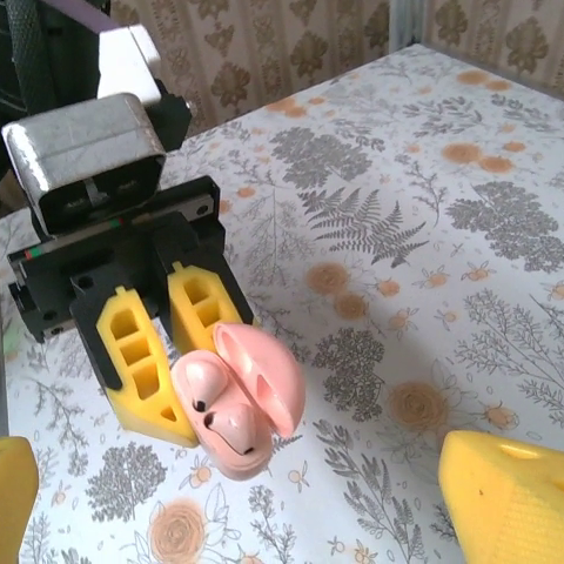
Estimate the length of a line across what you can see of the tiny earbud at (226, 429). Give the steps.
Real size ≈ 1.6 cm
Endpoints: (209, 429), (255, 429)
Size in the image = 255 − 209 = 46 px
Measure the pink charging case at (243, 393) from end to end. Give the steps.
Real size ≈ 4.2 cm
Endpoints: (198, 436), (289, 351)
Size in the image = √((289 − 198)² + (436 − 351)²) = 125 px
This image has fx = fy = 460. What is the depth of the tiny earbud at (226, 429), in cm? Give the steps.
Depth = focal length × real size ÷ size in the image = 460 × 1.6 ÷ 46 = 16.0 cm
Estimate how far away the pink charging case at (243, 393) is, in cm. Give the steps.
Depth = focal length × real size ÷ size in the image = 460 × 4.2 ÷ 125 = 15.5 cm
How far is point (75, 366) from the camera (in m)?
0.436
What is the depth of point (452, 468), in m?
0.089
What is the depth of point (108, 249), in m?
0.189
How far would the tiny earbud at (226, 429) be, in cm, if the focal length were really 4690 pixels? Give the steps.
Depth = focal length × real size ÷ size in the image = 4690 × 1.6 ÷ 46 = 163.1 cm
